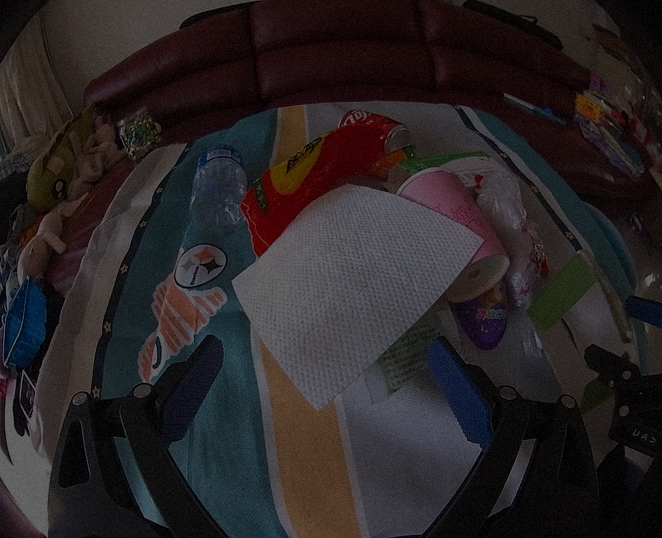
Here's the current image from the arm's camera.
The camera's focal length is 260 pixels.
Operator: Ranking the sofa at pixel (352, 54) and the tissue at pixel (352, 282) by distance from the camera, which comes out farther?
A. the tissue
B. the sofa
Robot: B.
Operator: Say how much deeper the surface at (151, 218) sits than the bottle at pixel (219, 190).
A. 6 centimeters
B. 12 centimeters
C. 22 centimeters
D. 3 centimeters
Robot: B.
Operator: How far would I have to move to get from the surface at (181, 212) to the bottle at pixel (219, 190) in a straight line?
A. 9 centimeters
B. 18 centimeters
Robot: B.
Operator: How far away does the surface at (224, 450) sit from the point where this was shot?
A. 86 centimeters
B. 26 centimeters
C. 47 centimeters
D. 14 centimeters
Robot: D.
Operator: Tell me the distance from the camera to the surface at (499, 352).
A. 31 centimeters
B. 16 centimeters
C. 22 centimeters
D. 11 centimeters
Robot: B.
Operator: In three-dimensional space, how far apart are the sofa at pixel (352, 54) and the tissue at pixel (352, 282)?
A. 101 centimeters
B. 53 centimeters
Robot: A.
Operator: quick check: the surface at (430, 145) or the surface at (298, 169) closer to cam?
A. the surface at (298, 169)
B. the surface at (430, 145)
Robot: A.
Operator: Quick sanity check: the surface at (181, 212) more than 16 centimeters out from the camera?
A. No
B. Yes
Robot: B.
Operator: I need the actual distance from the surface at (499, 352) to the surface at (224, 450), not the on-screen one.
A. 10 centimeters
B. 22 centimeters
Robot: B.
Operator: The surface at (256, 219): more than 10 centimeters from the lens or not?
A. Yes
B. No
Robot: A.
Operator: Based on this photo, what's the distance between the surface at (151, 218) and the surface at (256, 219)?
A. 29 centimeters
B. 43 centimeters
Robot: A.
